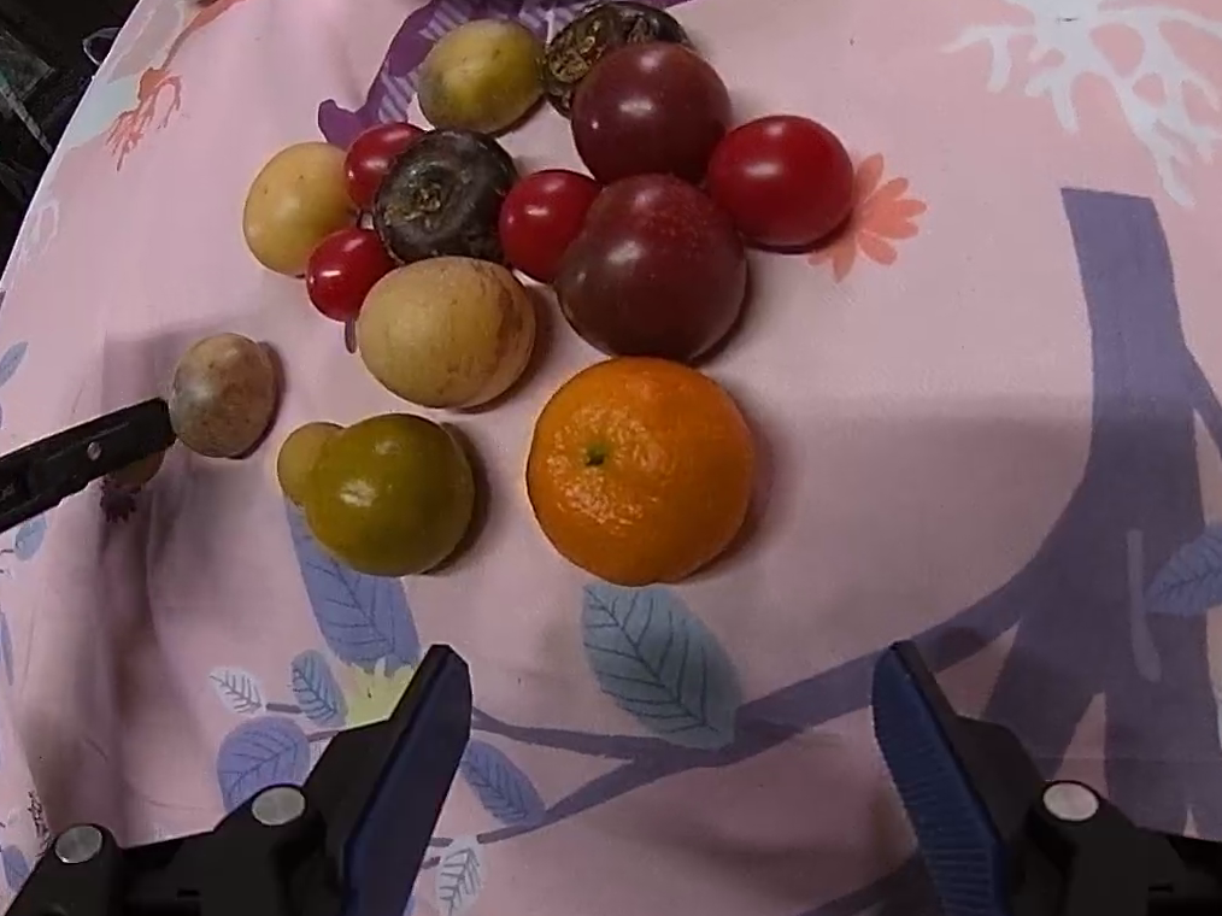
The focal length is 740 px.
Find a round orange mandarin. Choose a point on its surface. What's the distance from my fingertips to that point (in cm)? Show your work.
Where the fingertips would meet: at (684, 672), depth ~ 12.9 cm
Round orange mandarin: at (641, 467), depth ~ 13.1 cm
Ahead = object depth - fingertip depth = 13.1 - 12.9 = 0.2 cm
Right of the fingertips ~ -0.8 cm
Down from the fingertips ~ -3.7 cm
Straight-line distance = sqrt(ahead**2 + right**2 + down**2) = sqrt(0.2**2 + (-0.8)**2 + (-3.7)**2) = 3.8 cm
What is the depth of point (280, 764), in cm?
18.2
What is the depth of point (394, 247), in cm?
17.9
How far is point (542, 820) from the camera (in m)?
0.15
